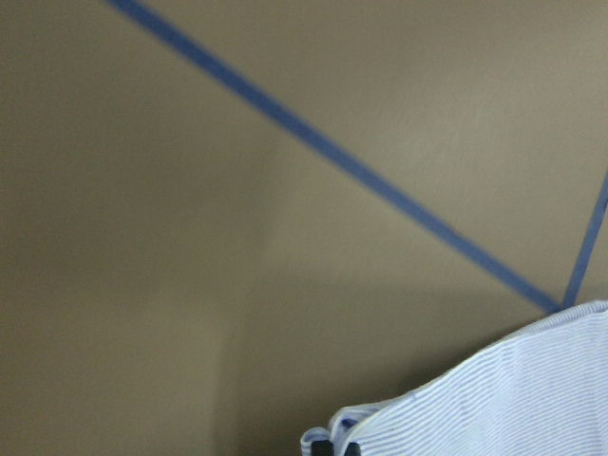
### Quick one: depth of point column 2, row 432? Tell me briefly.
The camera sees point column 2, row 432 at a depth of 18.5 centimetres.

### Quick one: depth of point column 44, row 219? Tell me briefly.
The camera sees point column 44, row 219 at a depth of 20.1 centimetres.

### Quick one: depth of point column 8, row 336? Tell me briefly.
The camera sees point column 8, row 336 at a depth of 19.1 centimetres.

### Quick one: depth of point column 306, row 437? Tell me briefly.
The camera sees point column 306, row 437 at a depth of 16.6 centimetres.

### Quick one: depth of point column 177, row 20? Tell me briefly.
The camera sees point column 177, row 20 at a depth of 23.4 centimetres.

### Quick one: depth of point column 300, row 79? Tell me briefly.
The camera sees point column 300, row 79 at a depth of 25.1 centimetres.

